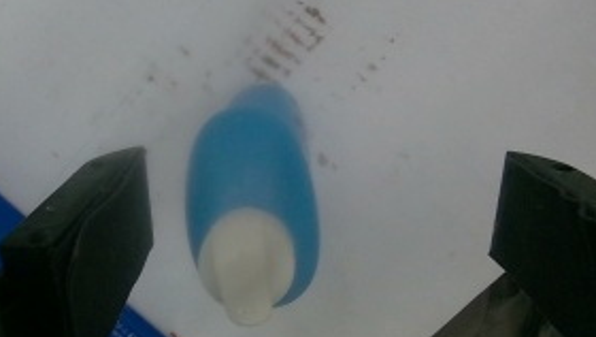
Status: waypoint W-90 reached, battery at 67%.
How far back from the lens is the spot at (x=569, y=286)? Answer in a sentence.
The camera is 8.0 centimetres from the spot at (x=569, y=286).
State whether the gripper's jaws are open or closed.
Open, spread apart
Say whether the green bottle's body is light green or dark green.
Neither; the bottle is blue.
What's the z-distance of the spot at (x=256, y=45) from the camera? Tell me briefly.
About 32.0 centimetres.
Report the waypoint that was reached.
The waypoint reached was W-90.
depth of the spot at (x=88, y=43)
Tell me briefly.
Approximately 31.7 centimetres.
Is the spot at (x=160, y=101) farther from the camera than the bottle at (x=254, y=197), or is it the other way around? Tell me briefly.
the spot at (x=160, y=101)
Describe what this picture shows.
A blue bottle with a white cap is on a white surface with brownish marks, between two dark gripper fingers.
